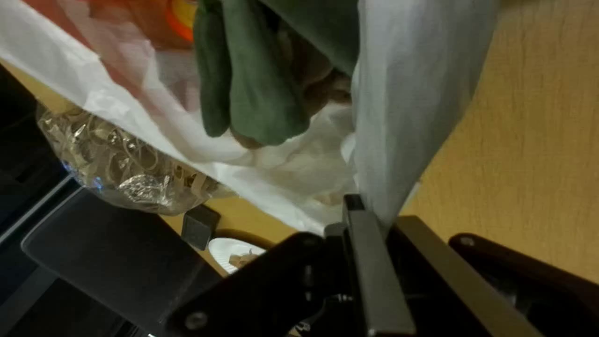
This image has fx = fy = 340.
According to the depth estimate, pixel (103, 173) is 386 millimetres from the camera.
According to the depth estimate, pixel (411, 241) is 120 millimetres from the camera.
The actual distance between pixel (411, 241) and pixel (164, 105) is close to 169 millimetres.
